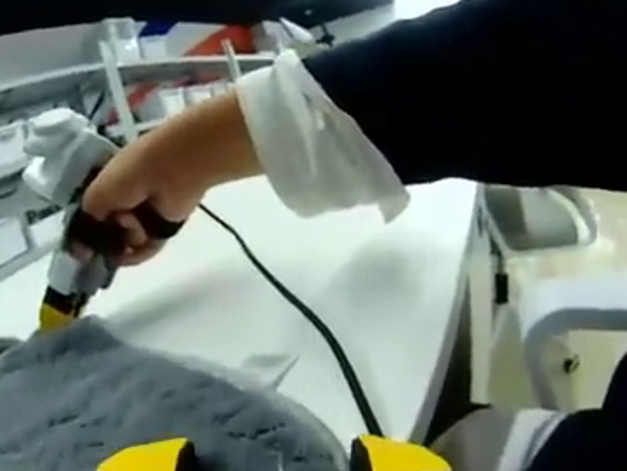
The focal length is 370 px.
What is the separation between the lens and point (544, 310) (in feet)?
0.939

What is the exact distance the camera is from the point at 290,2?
4.333 metres

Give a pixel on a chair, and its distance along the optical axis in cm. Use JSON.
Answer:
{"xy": [551, 221], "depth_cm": 87.6}

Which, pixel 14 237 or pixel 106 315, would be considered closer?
pixel 106 315

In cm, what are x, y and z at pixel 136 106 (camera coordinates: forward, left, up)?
(295.9, 156.8, 122.3)

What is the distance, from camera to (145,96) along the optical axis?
313.9 cm

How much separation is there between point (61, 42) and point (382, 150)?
3.573 m

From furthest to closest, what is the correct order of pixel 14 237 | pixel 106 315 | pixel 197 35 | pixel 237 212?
pixel 197 35
pixel 14 237
pixel 237 212
pixel 106 315

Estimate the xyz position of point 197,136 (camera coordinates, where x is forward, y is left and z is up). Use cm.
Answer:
(22.7, 7.4, 6.6)

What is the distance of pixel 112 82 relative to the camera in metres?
2.262

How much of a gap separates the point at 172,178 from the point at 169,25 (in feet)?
14.593

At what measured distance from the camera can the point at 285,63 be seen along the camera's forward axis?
214 millimetres

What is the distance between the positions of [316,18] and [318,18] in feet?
0.103

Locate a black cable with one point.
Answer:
(330, 343)

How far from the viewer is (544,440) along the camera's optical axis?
194 millimetres

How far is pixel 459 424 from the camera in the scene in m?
0.246

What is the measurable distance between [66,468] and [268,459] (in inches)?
3.90

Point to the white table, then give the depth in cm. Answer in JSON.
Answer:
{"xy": [403, 273], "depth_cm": 25.0}

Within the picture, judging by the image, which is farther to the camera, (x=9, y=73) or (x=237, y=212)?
(x=9, y=73)

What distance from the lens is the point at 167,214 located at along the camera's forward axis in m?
0.256

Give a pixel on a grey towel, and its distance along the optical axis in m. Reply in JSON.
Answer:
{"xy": [39, 430], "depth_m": 0.139}
